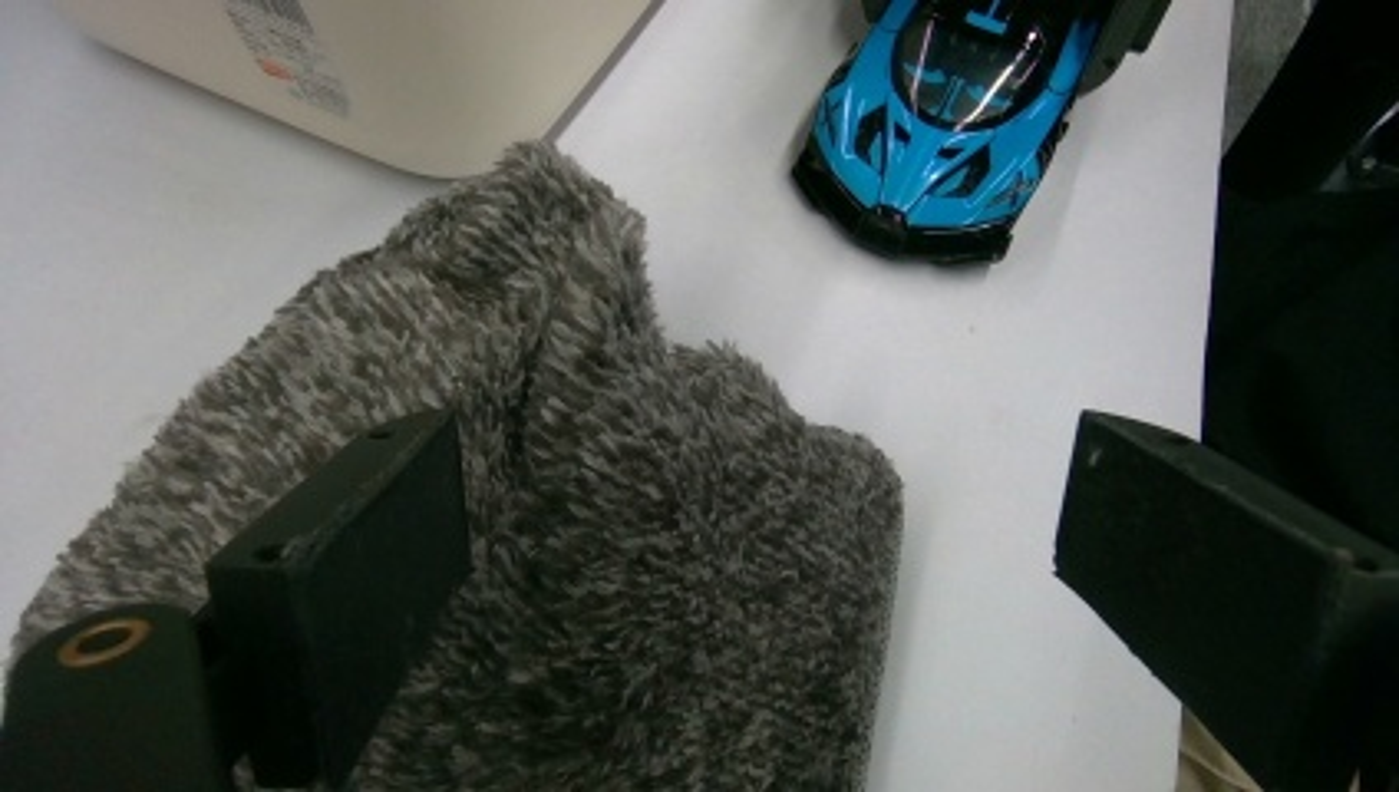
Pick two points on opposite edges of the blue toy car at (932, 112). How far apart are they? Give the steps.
Real size ~ 6.6 cm
Edge pixels: (836, 75), (1048, 158)
Apparent size = sqrt((1048 - 836)**2 + (158 - 75)**2) = 228 px
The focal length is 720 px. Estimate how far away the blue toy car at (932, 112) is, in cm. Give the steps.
Distance = focal length * real size / apparent size = 720 * 6.6 / 228 = 20.8 cm
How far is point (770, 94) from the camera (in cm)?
23.6
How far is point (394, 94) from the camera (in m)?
0.17
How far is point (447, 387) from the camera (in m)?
0.11
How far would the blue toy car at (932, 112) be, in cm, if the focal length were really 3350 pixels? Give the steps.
Distance = focal length * real size / apparent size = 3350 * 6.6 / 228 = 97.0 cm
